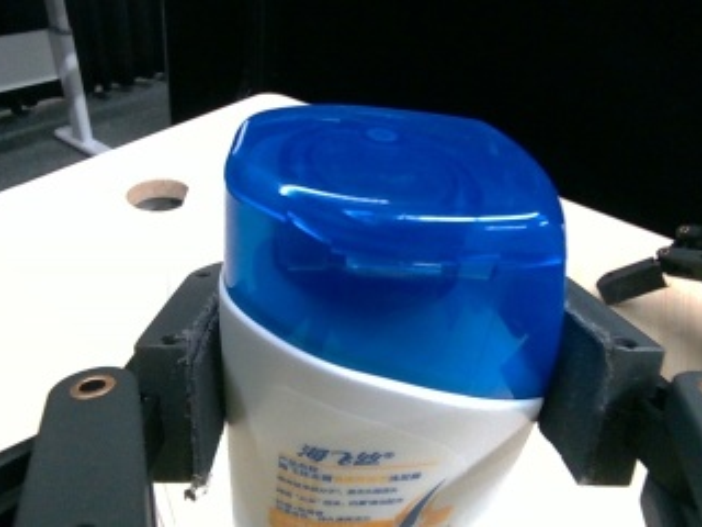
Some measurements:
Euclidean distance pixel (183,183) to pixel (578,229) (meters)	0.338
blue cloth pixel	not in frame
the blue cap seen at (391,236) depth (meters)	0.059
